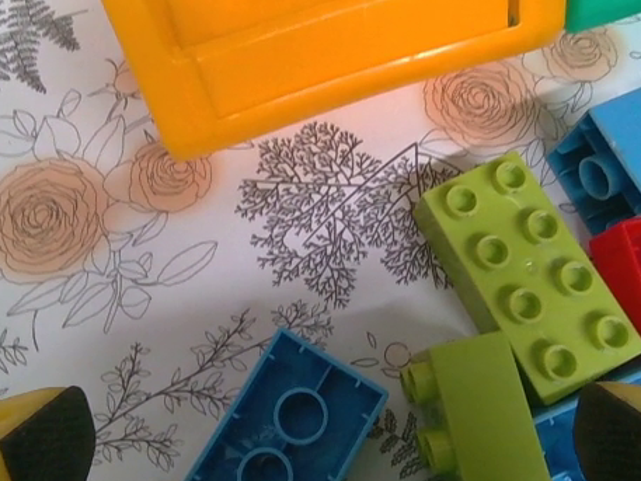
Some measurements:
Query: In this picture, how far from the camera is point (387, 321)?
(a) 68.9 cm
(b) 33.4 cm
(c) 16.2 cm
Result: (c) 16.2 cm
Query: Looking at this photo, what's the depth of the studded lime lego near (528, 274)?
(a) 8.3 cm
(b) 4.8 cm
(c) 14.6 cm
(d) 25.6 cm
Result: (c) 14.6 cm
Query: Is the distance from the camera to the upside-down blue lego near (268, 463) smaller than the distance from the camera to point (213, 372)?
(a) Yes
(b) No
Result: (a) Yes
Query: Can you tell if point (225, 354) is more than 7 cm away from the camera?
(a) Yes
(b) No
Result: (a) Yes
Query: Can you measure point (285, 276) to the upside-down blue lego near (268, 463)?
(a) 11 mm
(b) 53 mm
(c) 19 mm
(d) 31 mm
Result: (b) 53 mm
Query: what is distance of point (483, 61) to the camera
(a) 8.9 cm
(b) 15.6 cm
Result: (b) 15.6 cm
